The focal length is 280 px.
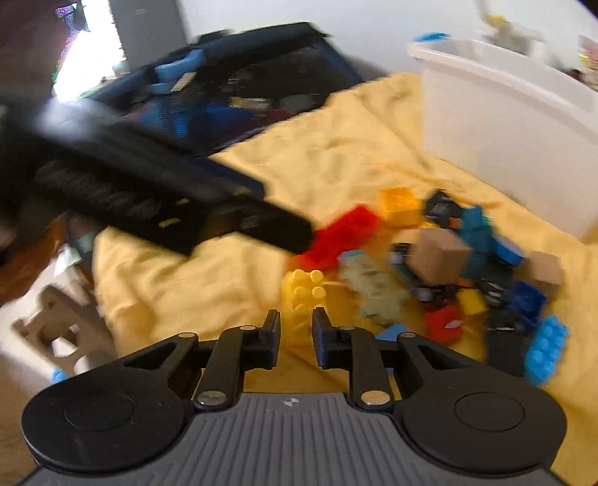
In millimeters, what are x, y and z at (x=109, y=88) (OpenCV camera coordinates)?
(-349, -303, 364)

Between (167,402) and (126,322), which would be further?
(126,322)

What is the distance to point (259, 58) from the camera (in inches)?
18.04

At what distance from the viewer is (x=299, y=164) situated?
1.009ft

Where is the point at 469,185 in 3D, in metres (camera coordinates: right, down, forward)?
(0.182, -0.069, 0.248)

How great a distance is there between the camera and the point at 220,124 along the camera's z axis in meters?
0.715

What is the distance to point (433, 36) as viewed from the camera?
236mm

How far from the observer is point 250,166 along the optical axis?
314 mm

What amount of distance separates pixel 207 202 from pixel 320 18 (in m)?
1.123

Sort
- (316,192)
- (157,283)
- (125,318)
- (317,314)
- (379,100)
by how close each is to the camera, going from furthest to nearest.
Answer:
(379,100) → (316,192) → (157,283) → (125,318) → (317,314)

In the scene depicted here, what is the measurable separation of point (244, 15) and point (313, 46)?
2.642 feet

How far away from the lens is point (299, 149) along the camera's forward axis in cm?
32.9

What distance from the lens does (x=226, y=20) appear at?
1.111m

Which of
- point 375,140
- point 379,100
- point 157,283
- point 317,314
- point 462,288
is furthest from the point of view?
point 379,100

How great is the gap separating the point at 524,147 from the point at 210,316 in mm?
314

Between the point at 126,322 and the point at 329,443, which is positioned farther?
the point at 126,322

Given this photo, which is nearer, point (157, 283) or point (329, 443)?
point (329, 443)

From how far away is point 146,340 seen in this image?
184mm

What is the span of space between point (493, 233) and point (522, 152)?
0.345 ft

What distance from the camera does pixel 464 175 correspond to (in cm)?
26.3

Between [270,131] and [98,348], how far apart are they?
1036 millimetres

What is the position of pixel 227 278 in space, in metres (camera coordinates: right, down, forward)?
(-0.055, 0.021, 0.216)

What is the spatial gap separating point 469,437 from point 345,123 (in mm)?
385
